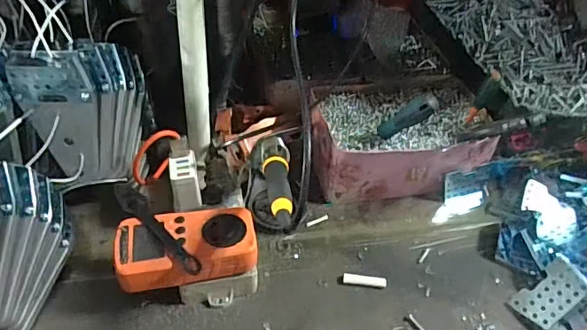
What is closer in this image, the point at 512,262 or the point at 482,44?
the point at 512,262

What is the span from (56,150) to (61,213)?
0.218 ft

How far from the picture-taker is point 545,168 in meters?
0.678

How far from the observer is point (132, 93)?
0.523 meters

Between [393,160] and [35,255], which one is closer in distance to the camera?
[35,255]

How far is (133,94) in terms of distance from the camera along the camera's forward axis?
0.524 m

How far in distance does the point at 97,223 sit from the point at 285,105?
27.8cm

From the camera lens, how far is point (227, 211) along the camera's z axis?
19.40 inches

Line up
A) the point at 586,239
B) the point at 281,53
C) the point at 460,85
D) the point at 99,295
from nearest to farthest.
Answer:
the point at 99,295 → the point at 586,239 → the point at 460,85 → the point at 281,53

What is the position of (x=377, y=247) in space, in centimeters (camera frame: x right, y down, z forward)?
(9.5, 9.3, 56.2)

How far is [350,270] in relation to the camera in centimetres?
53.2

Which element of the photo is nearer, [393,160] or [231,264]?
[231,264]

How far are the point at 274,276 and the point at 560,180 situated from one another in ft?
1.399

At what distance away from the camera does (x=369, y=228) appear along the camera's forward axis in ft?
1.920

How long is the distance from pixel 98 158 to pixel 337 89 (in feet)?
1.038

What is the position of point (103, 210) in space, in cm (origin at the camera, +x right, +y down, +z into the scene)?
(-21.5, 5.2, 56.1)

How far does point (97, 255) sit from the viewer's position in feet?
1.730

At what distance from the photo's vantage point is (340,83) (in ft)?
2.171

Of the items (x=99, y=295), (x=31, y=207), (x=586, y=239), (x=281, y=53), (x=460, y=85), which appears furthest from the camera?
(x=281, y=53)

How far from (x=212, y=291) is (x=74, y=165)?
18.0 cm

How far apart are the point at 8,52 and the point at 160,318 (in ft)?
0.913

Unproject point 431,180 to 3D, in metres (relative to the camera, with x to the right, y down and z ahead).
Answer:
(0.171, 0.019, 0.617)

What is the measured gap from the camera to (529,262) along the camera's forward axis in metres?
0.557
